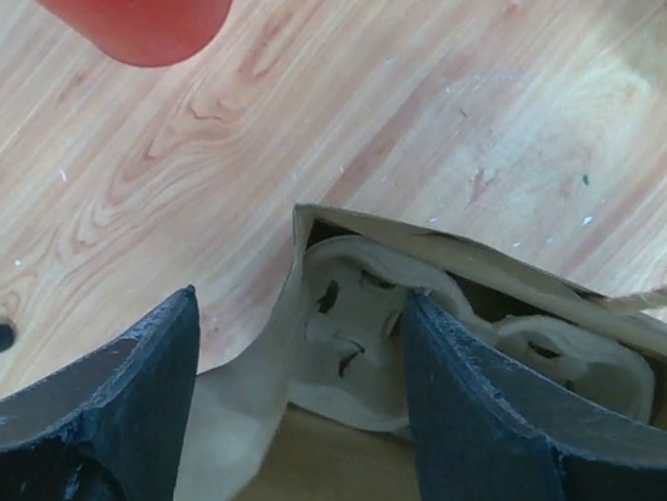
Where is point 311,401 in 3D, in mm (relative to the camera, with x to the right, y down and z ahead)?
(-13, 87, 362)

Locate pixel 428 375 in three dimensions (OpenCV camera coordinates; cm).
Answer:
(1.8, 2.4, 12.1)

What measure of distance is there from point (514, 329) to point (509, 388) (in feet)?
0.918

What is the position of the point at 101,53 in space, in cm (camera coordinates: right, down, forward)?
(-15.1, -12.8, 39.1)

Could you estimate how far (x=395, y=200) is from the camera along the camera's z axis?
39.5 cm

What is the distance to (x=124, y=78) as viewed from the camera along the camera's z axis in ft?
1.285

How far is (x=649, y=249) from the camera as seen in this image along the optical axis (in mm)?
397

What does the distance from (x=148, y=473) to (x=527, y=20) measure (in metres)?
0.375

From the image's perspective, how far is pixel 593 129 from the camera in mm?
394

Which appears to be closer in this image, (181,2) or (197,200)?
(181,2)

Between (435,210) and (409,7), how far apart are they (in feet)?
0.424

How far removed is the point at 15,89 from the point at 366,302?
0.872ft

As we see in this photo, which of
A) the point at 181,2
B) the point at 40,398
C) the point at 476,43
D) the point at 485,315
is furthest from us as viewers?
the point at 476,43

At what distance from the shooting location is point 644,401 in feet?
1.119

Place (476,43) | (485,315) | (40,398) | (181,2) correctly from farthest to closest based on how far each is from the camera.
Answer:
(476,43) → (485,315) → (181,2) → (40,398)

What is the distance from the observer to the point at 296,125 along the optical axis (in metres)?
0.393

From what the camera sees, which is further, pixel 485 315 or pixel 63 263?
pixel 63 263

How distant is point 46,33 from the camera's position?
0.390m

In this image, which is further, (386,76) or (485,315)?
(386,76)

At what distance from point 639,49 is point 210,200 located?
0.287m

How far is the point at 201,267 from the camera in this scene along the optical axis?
397 millimetres

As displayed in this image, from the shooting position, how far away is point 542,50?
392 mm

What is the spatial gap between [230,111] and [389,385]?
7.78 inches
